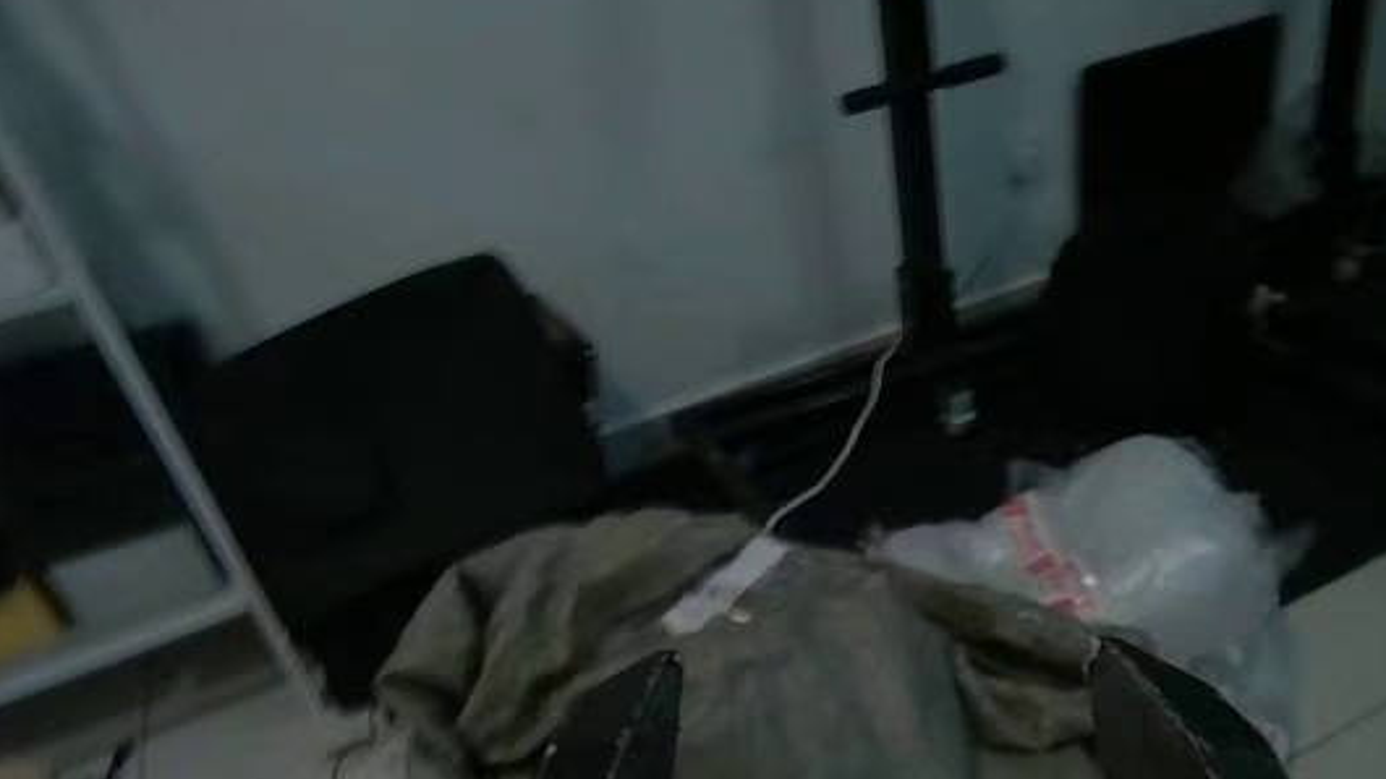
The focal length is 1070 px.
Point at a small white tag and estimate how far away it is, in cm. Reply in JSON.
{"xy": [720, 589], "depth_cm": 76.9}
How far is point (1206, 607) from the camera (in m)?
1.031
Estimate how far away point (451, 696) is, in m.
0.729
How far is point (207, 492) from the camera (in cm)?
123.3
